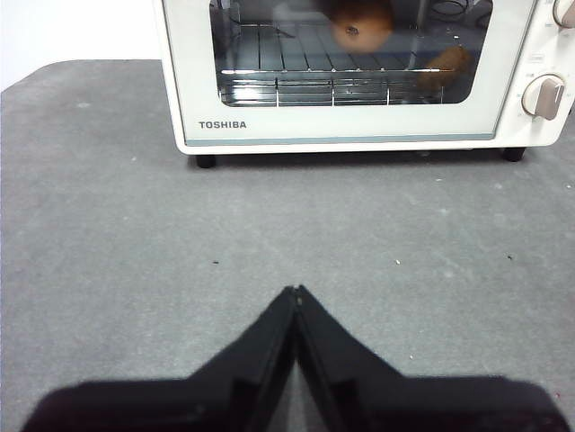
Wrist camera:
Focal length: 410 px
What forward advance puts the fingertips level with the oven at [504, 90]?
10.9 in
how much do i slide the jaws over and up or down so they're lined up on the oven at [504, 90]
7.3 in to the right, 1.9 in up
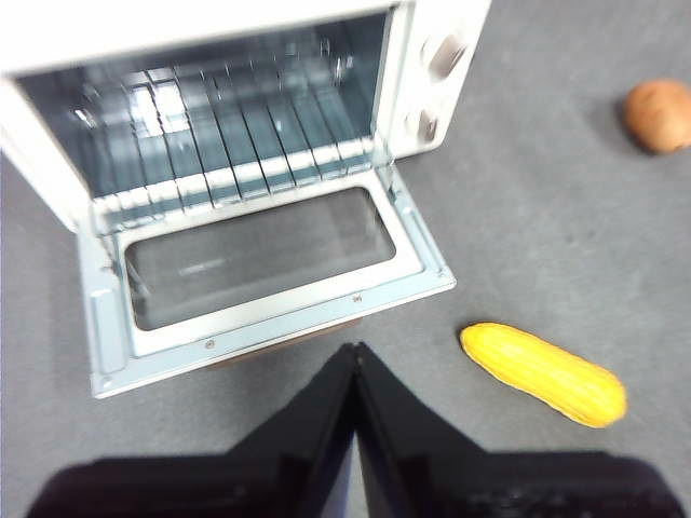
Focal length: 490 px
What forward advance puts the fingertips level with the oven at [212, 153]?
14.0 in
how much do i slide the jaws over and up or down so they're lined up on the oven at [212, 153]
5.2 in to the left, 0.1 in up
